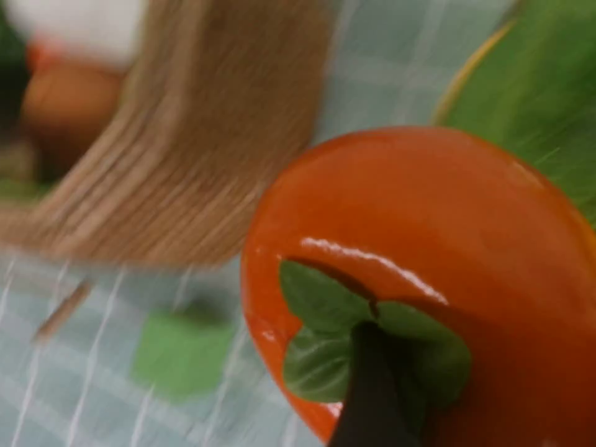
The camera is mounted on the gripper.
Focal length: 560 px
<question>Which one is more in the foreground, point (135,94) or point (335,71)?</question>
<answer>In the comparison between point (135,94) and point (335,71), the closer to the camera is point (135,94).</answer>
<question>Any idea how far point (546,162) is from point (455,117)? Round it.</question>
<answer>From point (546,162) to point (455,117) it is 5 cm.</answer>
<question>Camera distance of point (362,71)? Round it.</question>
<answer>From the lens, point (362,71) is about 30 cm away.</answer>
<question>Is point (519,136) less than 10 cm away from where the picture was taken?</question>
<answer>no</answer>
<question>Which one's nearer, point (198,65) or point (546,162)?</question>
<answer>Of point (198,65) and point (546,162), nearest the camera position is point (198,65).</answer>
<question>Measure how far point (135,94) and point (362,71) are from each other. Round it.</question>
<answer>From point (135,94) to point (362,71) it is 14 cm.</answer>
